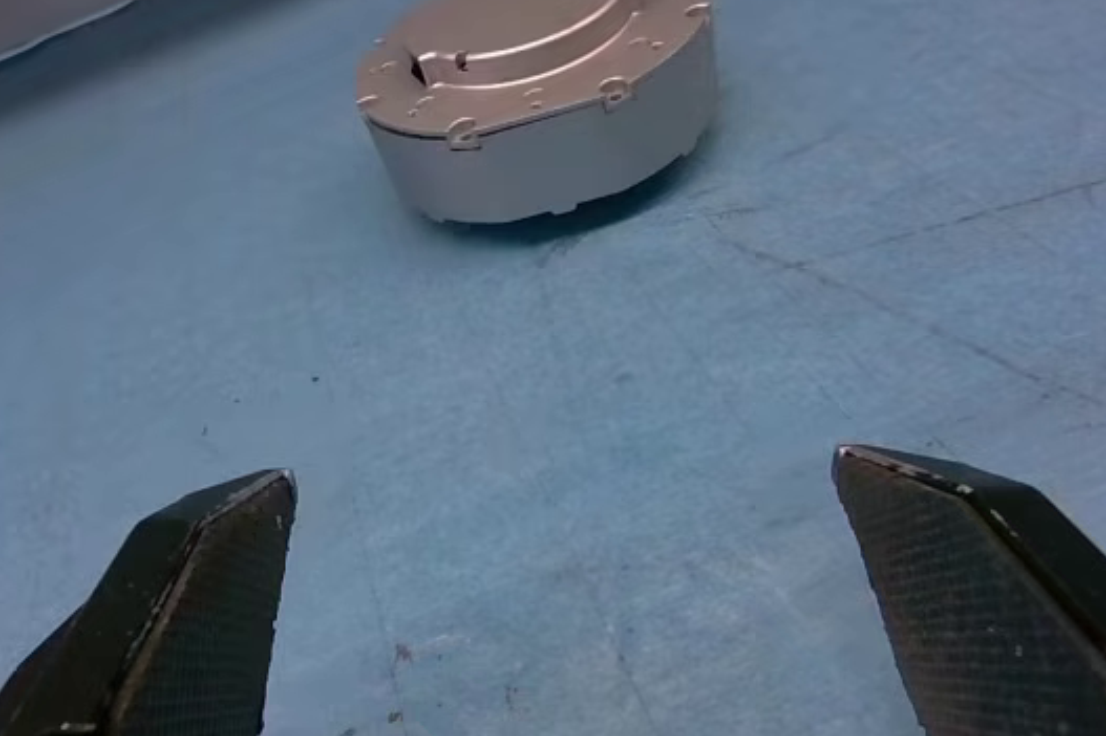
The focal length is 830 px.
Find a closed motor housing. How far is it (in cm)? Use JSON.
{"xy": [540, 80], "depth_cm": 20.7}
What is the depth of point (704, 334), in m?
0.183
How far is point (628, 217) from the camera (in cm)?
21.9
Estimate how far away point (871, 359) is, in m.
0.166
